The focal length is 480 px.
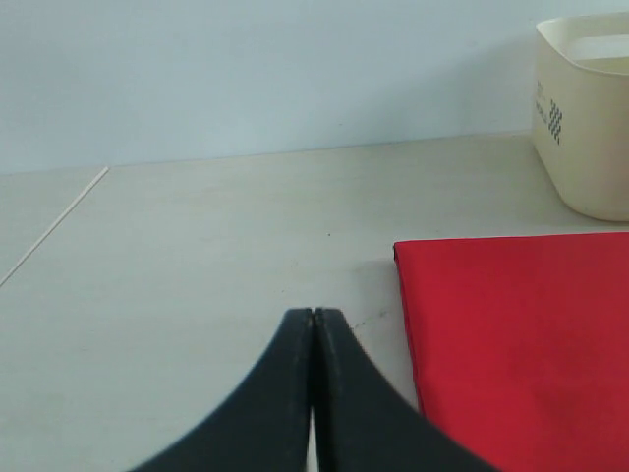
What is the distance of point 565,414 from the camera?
0.971ft

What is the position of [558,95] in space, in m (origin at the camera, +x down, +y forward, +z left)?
(-0.116, 0.477, -0.240)

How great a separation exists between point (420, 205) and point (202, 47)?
13.66 inches

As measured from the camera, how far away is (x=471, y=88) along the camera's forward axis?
63.7 cm

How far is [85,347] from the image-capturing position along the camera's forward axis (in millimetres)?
412

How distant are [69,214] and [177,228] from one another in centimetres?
16.5

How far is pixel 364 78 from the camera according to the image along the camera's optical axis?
0.64 meters

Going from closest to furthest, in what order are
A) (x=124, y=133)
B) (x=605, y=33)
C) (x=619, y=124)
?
(x=619, y=124) < (x=605, y=33) < (x=124, y=133)

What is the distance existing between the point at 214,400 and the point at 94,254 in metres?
0.27

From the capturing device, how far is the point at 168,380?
0.37m

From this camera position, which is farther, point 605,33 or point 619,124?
point 605,33

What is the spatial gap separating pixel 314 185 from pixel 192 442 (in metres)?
0.55

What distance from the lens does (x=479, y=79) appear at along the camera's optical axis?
24.81 inches

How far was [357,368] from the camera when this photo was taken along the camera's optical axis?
87 millimetres

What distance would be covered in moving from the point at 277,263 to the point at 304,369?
0.39m

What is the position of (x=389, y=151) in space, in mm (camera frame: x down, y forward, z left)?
(-86, 666, -106)

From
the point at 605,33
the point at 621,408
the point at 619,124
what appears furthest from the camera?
the point at 605,33

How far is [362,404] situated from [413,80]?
0.61 meters

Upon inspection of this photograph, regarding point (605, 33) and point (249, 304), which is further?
point (605, 33)

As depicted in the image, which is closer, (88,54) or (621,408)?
(621,408)

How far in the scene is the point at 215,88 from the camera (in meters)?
0.66

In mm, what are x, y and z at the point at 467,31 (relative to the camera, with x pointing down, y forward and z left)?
(-224, 599, -190)

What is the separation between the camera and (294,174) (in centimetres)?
64.3
